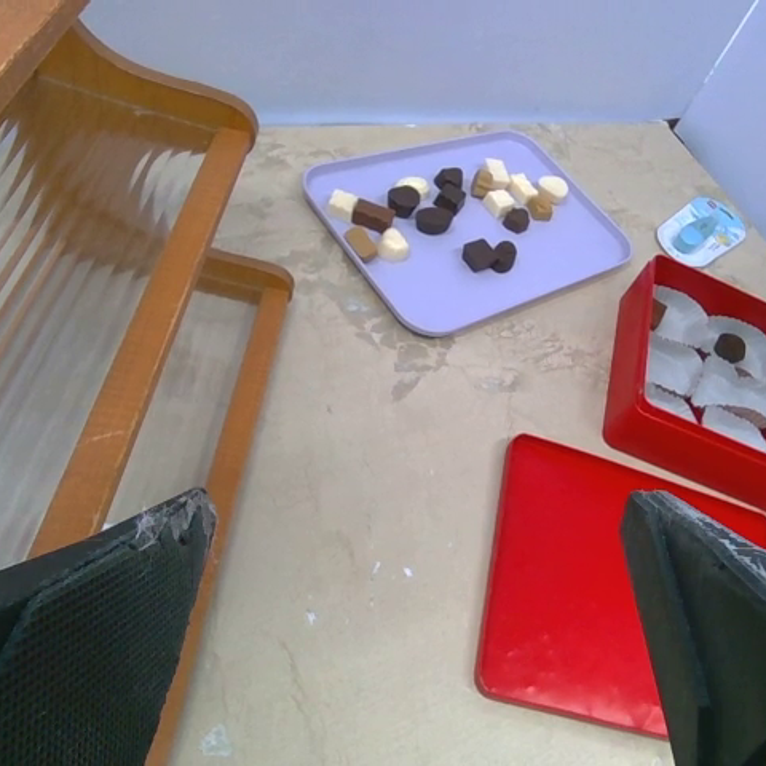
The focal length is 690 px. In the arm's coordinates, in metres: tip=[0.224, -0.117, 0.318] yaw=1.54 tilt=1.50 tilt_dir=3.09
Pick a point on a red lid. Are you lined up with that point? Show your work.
Red lid: at (564, 661)
Spot straight below the gripper: (286, 761)
Offset right in the picture ~ 0.173 m
Offset up in the picture ~ 0.069 m
Picture right, in the arm's axes = (cos(yaw), sin(yaw)) = (cos(1.54), sin(1.54)) = (0.031, 1.000)
Picture up, in the arm's axes = (-sin(yaw), cos(yaw)) = (-1.000, 0.031)
Move = offset right * picture right + offset up * picture up = 0.173 * (0.031, 1.000) + 0.069 * (-1.000, 0.031) = (-0.064, 0.175) m
Target = tip + move = (0.224, -0.117) + (-0.064, 0.175) = (0.160, 0.058) m
Distance to move = sqrt((-0.064)**2 + 0.175**2) = 0.186 m
Lined up (within 0.02 m)? 0.186 >= 0.02, so no
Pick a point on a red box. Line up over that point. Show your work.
Red box: at (671, 442)
Spot straight below the gripper: (286, 761)
Offset right in the picture ~ 0.267 m
Offset up in the picture ~ 0.240 m
Picture right, in the arm's axes = (cos(yaw), sin(yaw)) = (cos(1.54), sin(1.54)) = (0.031, 1.000)
Picture up, in the arm's axes = (-sin(yaw), cos(yaw)) = (-1.000, 0.031)
Move = offset right * picture right + offset up * picture up = 0.267 * (0.031, 1.000) + 0.240 * (-1.000, 0.031) = (-0.232, 0.274) m
Target = tip + move = (0.224, -0.117) + (-0.232, 0.274) = (-0.008, 0.157) m
Distance to move = sqrt((-0.232)**2 + 0.274**2) = 0.359 m
Lined up before moving (within 0.02 m)? 0.359 >= 0.02, so no
